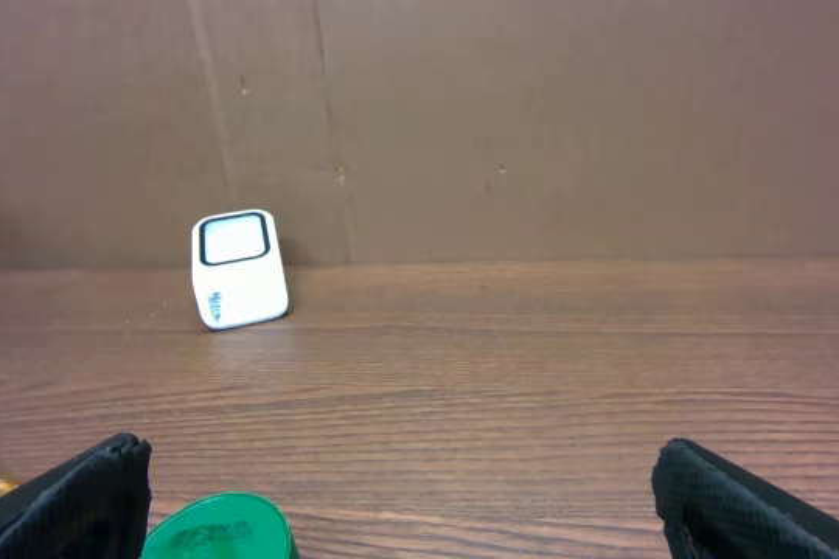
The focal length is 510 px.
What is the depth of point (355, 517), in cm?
30.5
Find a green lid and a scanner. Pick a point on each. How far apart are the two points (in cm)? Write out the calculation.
Green lid: at (218, 528), depth ≈ 20.7 cm
Scanner: at (240, 269), depth ≈ 51.3 cm
Gap across the image ≈ 14.9 cm
Depth gap = 51.3 - 20.7 = 30.6 cm
Distance = √(gap across the image² + depth gap²) = √(14.9² + 30.6²) = 34.0 cm
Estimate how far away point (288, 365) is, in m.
0.46
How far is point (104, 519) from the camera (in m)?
0.08
